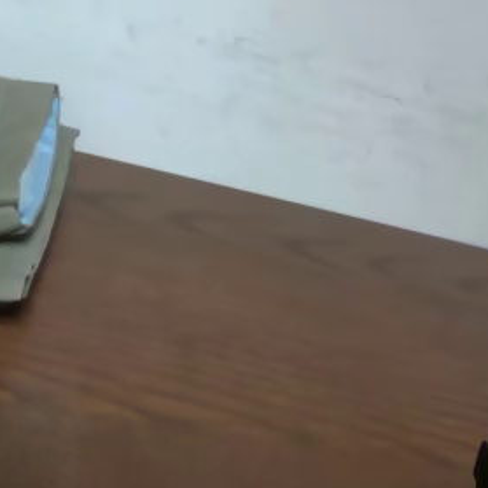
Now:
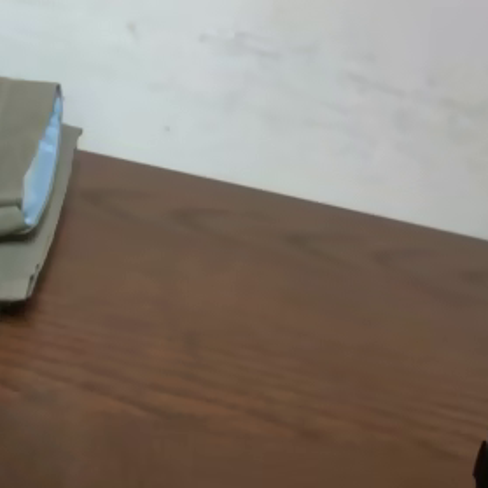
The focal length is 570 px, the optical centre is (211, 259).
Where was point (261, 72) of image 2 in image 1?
[259, 76]
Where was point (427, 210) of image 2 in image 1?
[423, 217]
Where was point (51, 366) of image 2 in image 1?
[46, 368]
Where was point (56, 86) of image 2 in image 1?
[54, 87]
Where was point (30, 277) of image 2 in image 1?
[25, 278]
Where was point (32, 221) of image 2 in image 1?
[28, 221]
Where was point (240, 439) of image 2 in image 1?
[235, 444]
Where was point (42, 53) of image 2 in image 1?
[41, 53]
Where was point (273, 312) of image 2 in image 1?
[269, 316]
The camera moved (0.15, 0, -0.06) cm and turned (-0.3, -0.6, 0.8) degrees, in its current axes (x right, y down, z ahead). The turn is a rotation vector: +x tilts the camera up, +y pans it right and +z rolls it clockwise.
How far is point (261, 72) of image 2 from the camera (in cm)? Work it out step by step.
In image 1: (259, 76)
Lens distortion: small
Corrected for the turn = (259, 76) rotated by (0.3, 0.6, -0.8) degrees = (263, 72)
Parallax in x = 263 − 261 = 2 px, too small to triangulate
Depth by eye ≈ 56.0 cm
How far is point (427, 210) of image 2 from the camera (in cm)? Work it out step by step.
In image 1: (423, 217)
Lens distortion: small
Corrected for the turn = (423, 217) rotated by (0.3, 0.6, -0.8) degrees = (429, 211)
Parallax in x = 429 − 427 = 2 px, too small to triangulate
Depth by eye ≈ 65.2 cm
